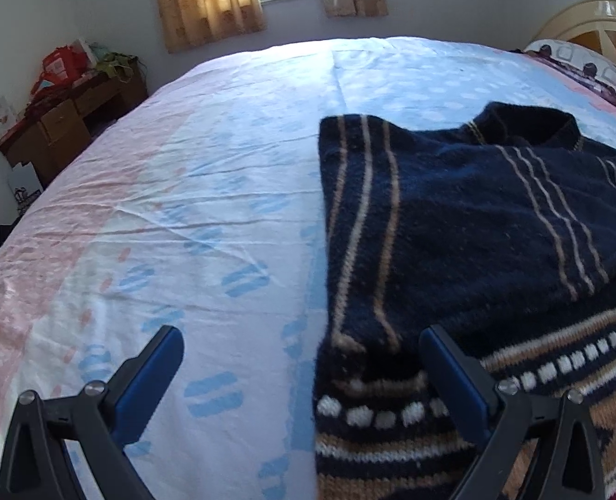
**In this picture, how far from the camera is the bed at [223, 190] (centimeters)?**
Estimated at 23.5cm.

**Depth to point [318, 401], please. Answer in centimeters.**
Looks like 10.3cm.

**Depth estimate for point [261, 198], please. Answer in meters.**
The camera is 0.218m from point [261, 198].

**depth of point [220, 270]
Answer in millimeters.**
Looks like 171mm.

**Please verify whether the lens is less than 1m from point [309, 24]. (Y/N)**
N

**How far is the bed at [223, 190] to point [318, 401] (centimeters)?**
Best guess: 19.1cm.

